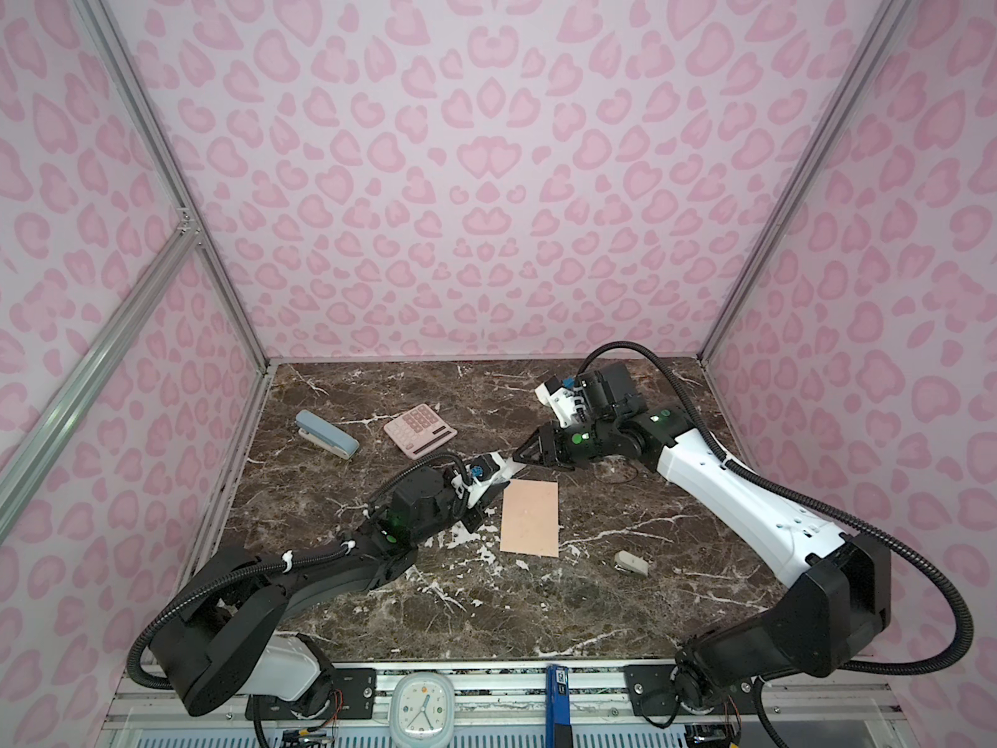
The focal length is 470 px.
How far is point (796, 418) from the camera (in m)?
0.962
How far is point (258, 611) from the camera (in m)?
0.432
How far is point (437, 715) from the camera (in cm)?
70.6
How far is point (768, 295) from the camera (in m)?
1.033
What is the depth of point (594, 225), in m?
0.993
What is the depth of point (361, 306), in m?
1.148
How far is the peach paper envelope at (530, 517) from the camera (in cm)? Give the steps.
Real size ≈ 15.8 cm
Opposite edges: (530, 480), (530, 554)
Size in the image = 554 - 480 = 74 px
Depth = focal length × real size / size in the image = 470 × 15.8 / 74 = 100.4 cm
